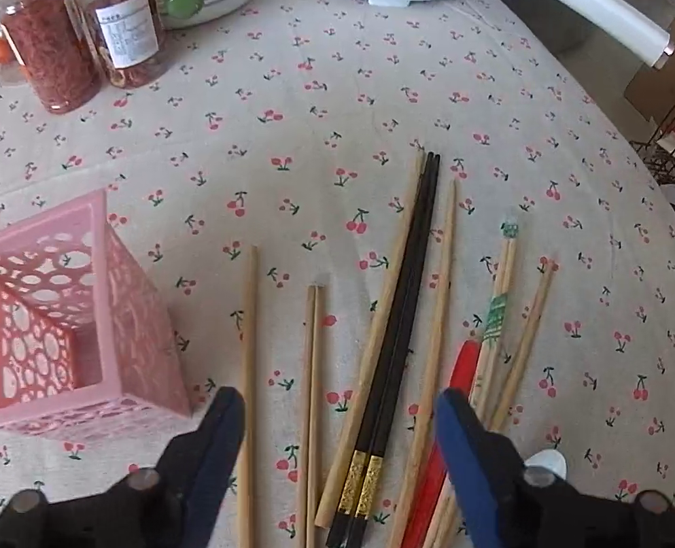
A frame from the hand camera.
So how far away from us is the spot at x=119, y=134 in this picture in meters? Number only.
0.268
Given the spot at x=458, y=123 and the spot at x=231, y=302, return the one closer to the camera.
spot at x=231, y=302
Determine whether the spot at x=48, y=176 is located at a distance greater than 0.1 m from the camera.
yep
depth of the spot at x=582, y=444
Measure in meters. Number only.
0.199
